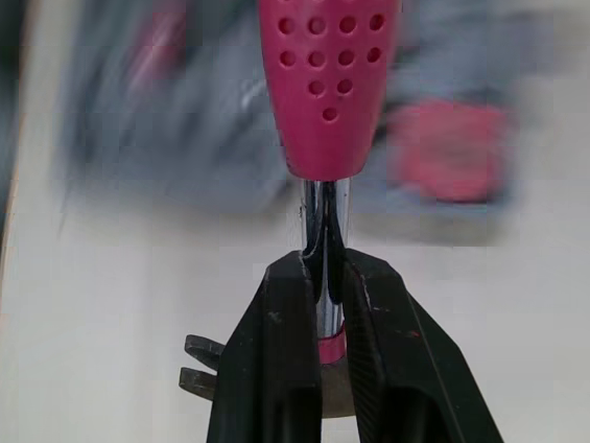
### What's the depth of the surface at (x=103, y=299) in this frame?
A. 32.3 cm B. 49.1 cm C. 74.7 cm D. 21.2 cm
D.

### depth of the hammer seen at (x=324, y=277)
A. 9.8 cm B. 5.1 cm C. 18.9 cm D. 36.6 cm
A.

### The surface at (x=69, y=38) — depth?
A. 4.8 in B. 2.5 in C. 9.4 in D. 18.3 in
C.

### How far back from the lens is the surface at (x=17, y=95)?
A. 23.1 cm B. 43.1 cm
A.

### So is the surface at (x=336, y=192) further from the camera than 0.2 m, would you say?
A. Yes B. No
B.

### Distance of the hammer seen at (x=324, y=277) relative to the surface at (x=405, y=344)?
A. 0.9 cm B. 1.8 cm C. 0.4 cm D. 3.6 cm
D.

